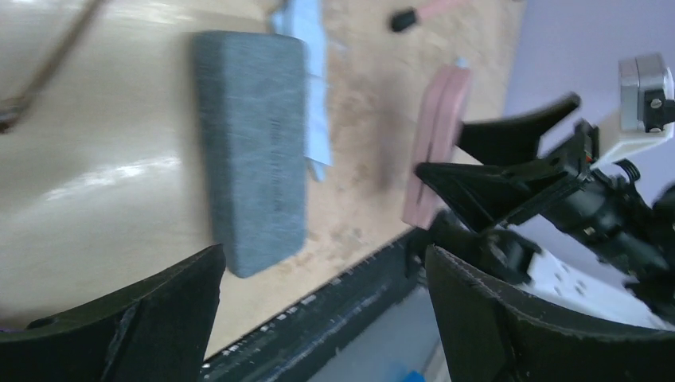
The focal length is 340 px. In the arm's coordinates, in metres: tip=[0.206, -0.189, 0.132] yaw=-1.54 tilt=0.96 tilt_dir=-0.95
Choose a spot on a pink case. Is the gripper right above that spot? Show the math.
Pink case: pixel (446, 95)
Going straight down, the gripper lands at: (184, 186)
Gap right in the image ≈ 0.193 m
Gap up in the image ≈ 0.051 m
Image right, in the arm's axes = (cos(yaw), sin(yaw)) = (cos(-1.54), sin(-1.54)) = (0.031, -1.000)
Image up, in the arm's axes = (-sin(yaw), cos(yaw)) = (1.000, 0.031)
Move = gap right × image right + gap up × image up = 0.193 × (0.031, -1.000) + 0.051 × (1.000, 0.031) = (0.057, -0.191) m
Target = tip + move = (0.206, -0.189) + (0.057, -0.191) = (0.263, -0.380) m
Distance to move = √(0.057² + (-0.191)²) = 0.199 m
Lined up (within 0.02 m)? 0.199 ≥ 0.02, so no
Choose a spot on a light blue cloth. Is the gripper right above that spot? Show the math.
Light blue cloth: pixel (296, 20)
Going straight down, the gripper lands at: (184, 186)
Gap right in the image ≈ 0.089 m
Gap up in the image ≈ 0.103 m
Image right, in the arm's axes = (cos(yaw), sin(yaw)) = (cos(-1.54), sin(-1.54)) = (0.031, -1.000)
Image up, in the arm's axes = (-sin(yaw), cos(yaw)) = (1.000, 0.031)
Move = gap right × image right + gap up × image up = 0.089 × (0.031, -1.000) + 0.103 × (1.000, 0.031) = (0.106, -0.086) m
Target = tip + move = (0.206, -0.189) + (0.106, -0.086) = (0.312, -0.275) m
Distance to move = √(0.106² + (-0.086)²) = 0.136 m
Lined up (within 0.02 m)? 0.136 ≥ 0.02, so no
